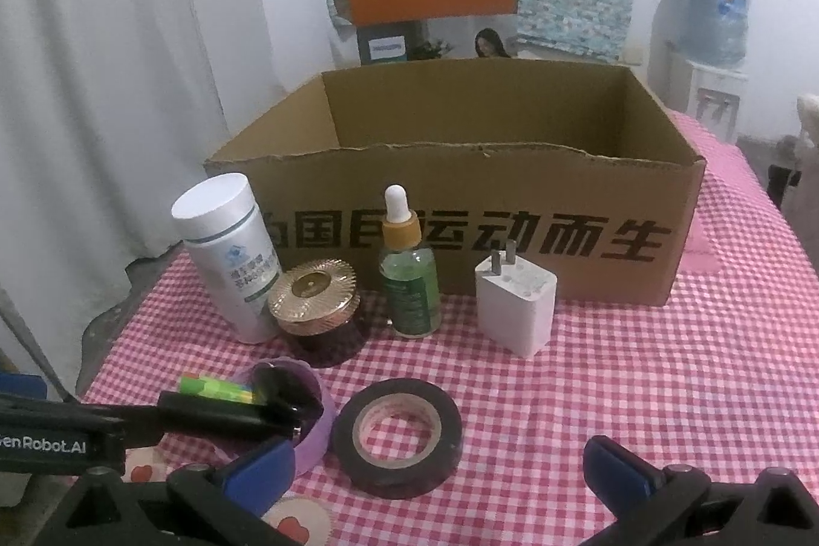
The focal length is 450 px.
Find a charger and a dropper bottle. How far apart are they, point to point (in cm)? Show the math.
Charger: pixel (517, 305), depth ≈ 24.4 cm
Dropper bottle: pixel (409, 277), depth ≈ 25.1 cm
Difference in the image plane ≈ 6.1 cm
Depth difference = 25.1 − 24.4 = 0.7 cm
Total distance = √(difference in the image plane² + depth difference²) = √(6.1² + 0.7²) = 6.1 cm
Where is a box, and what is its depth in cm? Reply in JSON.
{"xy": [463, 223], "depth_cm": 26.5}
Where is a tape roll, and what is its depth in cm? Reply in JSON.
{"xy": [397, 438], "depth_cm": 23.7}
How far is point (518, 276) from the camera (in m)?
0.248
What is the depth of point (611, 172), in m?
0.221
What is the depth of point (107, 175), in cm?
92.9
